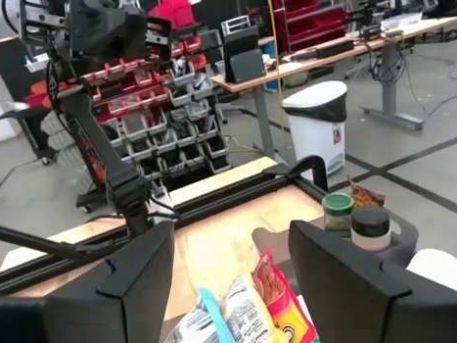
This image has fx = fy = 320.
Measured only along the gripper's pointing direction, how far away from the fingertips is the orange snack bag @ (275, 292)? The fingertips would draw even with the orange snack bag @ (275, 292) after a forward move of 185 millimetres.
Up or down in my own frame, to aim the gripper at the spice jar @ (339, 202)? In the gripper's frame, pointing straight at the spice jar @ (339, 202) requires the gripper to move down.
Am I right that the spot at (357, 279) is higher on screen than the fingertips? No.
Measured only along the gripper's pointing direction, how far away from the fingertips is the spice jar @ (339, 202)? The fingertips would draw even with the spice jar @ (339, 202) after a forward move of 318 millimetres.
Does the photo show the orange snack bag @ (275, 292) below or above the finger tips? In the photo, the orange snack bag @ (275, 292) is below the finger tips.
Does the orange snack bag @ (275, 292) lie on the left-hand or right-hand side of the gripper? To line up with the orange snack bag @ (275, 292), the gripper must shift right.
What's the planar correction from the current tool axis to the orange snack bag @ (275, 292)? The in-plane displacement from the gripper axis to the orange snack bag @ (275, 292) amounts to 72 millimetres right and 183 millimetres down.
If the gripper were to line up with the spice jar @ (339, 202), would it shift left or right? The lateral correction needed for the spice jar @ (339, 202) is to the right.
